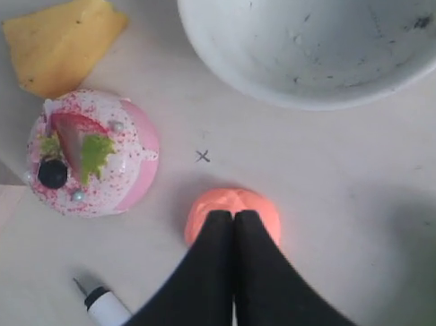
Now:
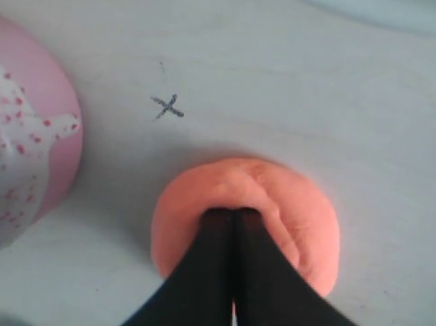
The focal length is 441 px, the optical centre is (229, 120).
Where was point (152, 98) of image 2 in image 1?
[196, 151]
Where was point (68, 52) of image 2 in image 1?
[160, 124]
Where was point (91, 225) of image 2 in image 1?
[151, 219]
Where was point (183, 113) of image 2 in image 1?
[209, 160]
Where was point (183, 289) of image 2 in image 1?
on the gripper
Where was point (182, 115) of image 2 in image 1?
[209, 161]
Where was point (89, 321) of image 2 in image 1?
[136, 282]
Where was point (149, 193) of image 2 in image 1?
[184, 203]
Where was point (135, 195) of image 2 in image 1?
[177, 203]
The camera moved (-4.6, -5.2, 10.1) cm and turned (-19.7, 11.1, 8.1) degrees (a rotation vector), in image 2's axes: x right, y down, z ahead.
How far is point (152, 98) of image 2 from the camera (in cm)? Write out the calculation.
In image 1: (196, 151)
Lens distortion: small
Without the rotation = (196, 151) rotated by (19.7, -11.1, -8.1) degrees = (98, 6)
Shift in y = 6 - 98 = -92 px
Pixels from centre = 6 - 120 = -114 px
Depth = (focal length × move down - pixels from centre × move ahead) / shift = (441 × (-5.2) - (-114) × 10.1) / (-92) = (-2293.2 - (-1151.4)) / (-92) = -1141.8 / (-92) = 12.4 cm
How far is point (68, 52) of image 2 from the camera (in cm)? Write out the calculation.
In image 1: (160, 124)
Lens distortion: small
Without the rotation = (160, 124) rotated by (19.7, -11.1, -8.1) degrees = (51, -20)
Shift in y = -20 - 52 = -72 px
Pixels from centre = -20 - 120 = -140 px
Depth = (focal length × move down - pixels from centre × move ahead) / shift = (441 × (-5.2) - (-140) × 10.1) / (-72) = (-2293.2 - (-1414)) / (-72) = -879.2 / (-72) = 12.2 cm
